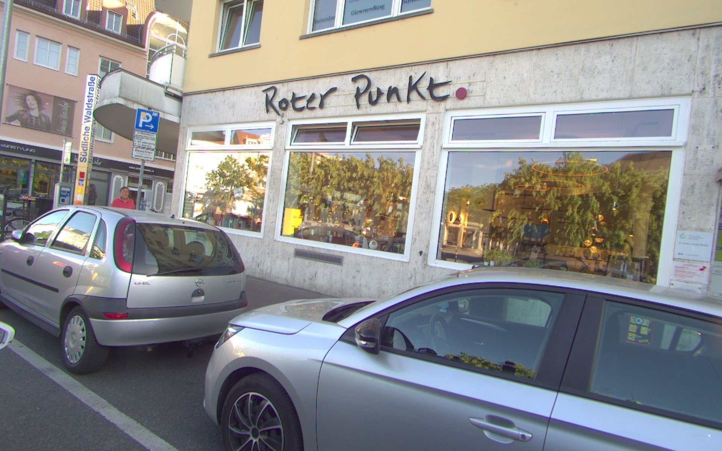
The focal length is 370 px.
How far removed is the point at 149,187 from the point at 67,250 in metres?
26.0

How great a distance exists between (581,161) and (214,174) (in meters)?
9.35

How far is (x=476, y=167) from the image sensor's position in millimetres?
11461

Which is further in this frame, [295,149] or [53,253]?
[295,149]

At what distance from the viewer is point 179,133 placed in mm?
11327

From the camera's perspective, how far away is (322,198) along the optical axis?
20.2 metres

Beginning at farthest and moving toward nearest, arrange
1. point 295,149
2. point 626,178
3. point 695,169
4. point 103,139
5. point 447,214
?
1. point 103,139
2. point 626,178
3. point 295,149
4. point 447,214
5. point 695,169

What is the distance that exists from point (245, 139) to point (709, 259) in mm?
11265

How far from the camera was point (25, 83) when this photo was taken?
827 inches

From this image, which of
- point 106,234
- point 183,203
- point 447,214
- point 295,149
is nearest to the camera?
point 106,234

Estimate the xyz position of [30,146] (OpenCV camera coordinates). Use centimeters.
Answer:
(-1903, -493, 2126)

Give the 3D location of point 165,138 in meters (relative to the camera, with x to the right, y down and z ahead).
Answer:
(-6.70, -3.19, 12.60)

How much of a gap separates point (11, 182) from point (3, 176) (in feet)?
1.79

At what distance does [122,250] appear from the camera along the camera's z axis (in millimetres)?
3320

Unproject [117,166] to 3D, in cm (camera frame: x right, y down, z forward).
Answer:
(-1583, -427, 2392)

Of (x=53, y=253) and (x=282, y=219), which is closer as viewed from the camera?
(x=53, y=253)

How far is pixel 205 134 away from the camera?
10576 millimetres

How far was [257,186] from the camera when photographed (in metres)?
16.0

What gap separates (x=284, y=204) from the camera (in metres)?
8.23

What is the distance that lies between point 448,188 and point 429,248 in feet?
3.40

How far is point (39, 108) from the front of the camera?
21480mm

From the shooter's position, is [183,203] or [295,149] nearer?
[295,149]

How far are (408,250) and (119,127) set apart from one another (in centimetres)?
1081
